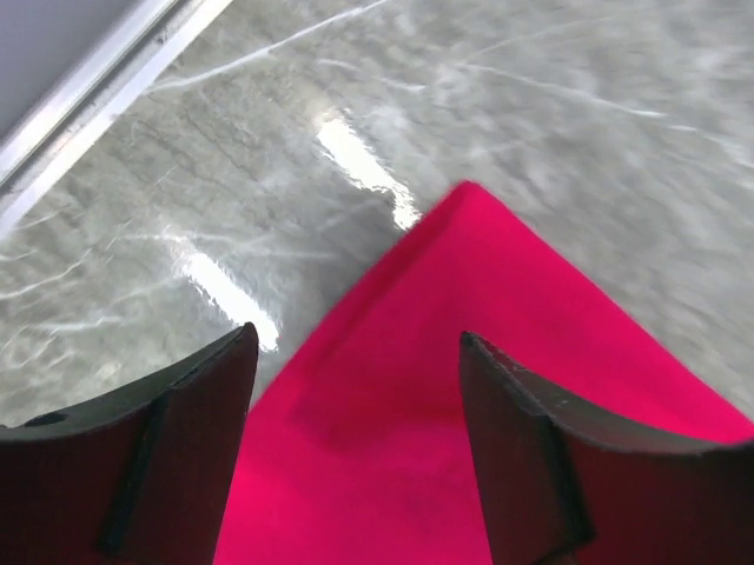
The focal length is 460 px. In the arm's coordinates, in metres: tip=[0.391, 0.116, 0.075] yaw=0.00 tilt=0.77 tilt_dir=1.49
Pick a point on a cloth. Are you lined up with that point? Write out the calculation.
Cloth: at (355, 471)
Spot straight below the gripper: (353, 309)
Error right in the image: about 0.000 m
Error up in the image: about -0.079 m
Image right, in the arm's axes = (cos(yaw), sin(yaw)) = (cos(0.00), sin(0.00)) = (1.000, 0.000)
Image up, in the arm's axes = (-sin(yaw), cos(yaw)) = (0.000, 1.000)
Move = error right * image right + error up * image up = 0.000 * (1.000, 0.000) + (-0.079) * (0.000, 1.000) = (0.000, -0.079) m
Target = tip + move = (0.391, 0.116) + (0.000, -0.079) = (0.391, 0.037) m
Distance to move = sqrt(0.000^2 + (-0.079)^2) = 0.079 m
Lined up (within 0.02 m)? 0.079 >= 0.02, so no
